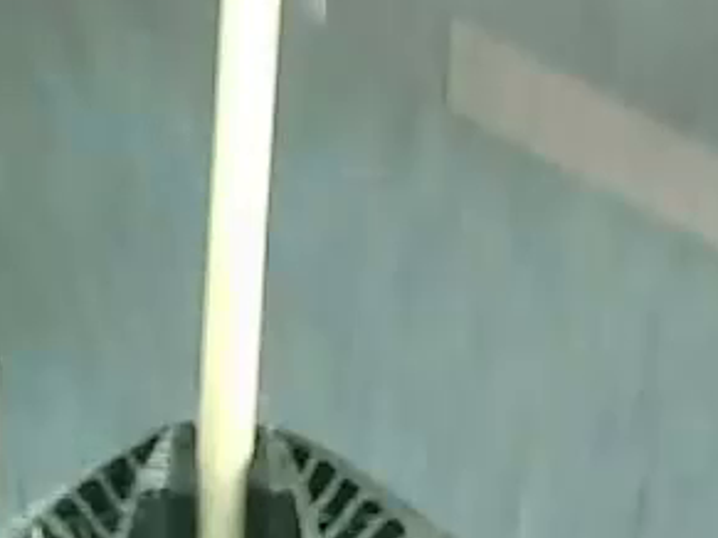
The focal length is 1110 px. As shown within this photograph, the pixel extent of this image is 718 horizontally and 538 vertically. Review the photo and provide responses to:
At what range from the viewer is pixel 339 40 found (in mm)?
362

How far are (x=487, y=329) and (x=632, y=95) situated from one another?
0.300 feet

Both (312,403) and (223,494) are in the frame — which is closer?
(223,494)

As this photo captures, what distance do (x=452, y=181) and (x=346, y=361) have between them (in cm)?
6.6

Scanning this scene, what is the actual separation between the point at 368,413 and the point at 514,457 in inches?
1.63

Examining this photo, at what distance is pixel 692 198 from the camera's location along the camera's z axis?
341mm

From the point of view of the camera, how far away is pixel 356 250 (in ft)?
1.091

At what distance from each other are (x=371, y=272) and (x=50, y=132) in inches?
4.22

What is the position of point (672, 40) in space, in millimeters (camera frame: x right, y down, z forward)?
(100, -73, 360)

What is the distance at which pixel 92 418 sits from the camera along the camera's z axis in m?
0.304

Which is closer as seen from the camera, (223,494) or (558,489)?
(223,494)

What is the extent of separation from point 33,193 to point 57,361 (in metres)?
0.053

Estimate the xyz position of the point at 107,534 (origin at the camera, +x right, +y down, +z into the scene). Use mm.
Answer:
(-24, 25, 106)

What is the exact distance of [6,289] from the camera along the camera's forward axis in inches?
12.45

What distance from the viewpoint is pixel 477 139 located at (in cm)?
34.7

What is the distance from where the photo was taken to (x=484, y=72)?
1.160 ft

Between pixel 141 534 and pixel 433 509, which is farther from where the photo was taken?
pixel 433 509

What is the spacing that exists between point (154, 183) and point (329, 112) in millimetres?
61

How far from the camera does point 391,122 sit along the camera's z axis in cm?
34.9

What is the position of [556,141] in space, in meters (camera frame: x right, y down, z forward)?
(0.061, -0.039, 0.345)

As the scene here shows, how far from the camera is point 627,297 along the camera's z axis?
328mm
